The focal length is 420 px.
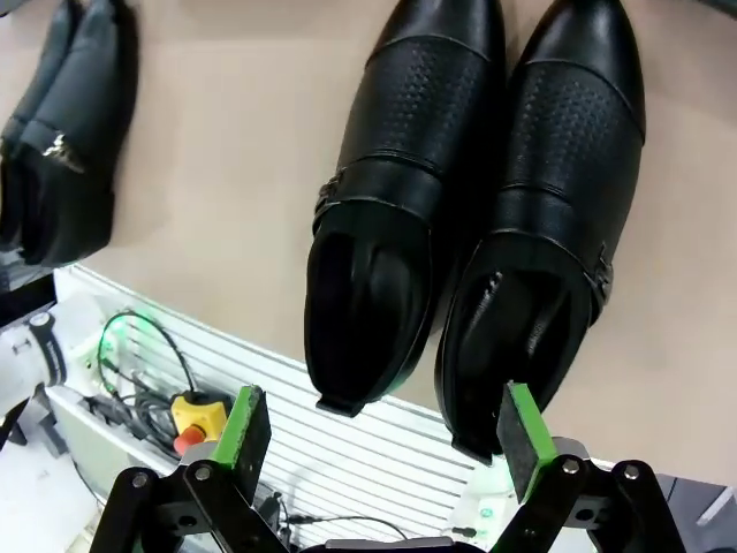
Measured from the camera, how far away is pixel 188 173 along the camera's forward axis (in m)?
0.33

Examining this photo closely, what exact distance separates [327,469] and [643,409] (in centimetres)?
45.8

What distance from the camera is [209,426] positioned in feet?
1.81

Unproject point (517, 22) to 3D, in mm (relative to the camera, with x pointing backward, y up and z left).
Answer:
(-210, 162, -91)

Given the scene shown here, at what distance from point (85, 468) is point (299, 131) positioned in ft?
3.39

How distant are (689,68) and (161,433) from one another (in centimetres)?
85.9

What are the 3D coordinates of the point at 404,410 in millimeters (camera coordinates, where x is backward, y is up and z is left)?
(-497, -155, -43)

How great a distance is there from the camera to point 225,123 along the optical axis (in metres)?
0.30

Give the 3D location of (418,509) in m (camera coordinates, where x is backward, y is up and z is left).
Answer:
(-0.550, -0.330, -0.072)

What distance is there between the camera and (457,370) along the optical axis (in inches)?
7.39

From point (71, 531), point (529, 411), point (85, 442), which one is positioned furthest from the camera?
point (71, 531)

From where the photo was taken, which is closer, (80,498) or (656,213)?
(656,213)

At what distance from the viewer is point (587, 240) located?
16.9cm

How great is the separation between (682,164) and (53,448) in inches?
138.38

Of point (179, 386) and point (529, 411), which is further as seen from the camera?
point (179, 386)

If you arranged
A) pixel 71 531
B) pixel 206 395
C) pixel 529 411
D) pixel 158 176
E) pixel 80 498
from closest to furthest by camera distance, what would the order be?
pixel 529 411, pixel 158 176, pixel 206 395, pixel 71 531, pixel 80 498

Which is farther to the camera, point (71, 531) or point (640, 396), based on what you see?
point (71, 531)

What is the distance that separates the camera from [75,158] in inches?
11.53

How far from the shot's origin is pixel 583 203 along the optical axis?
0.17 meters

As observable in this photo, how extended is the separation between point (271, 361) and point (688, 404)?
1.578 feet

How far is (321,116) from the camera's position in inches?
10.72

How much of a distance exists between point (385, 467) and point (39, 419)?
3.18 meters

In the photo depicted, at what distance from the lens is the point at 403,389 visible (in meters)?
0.32
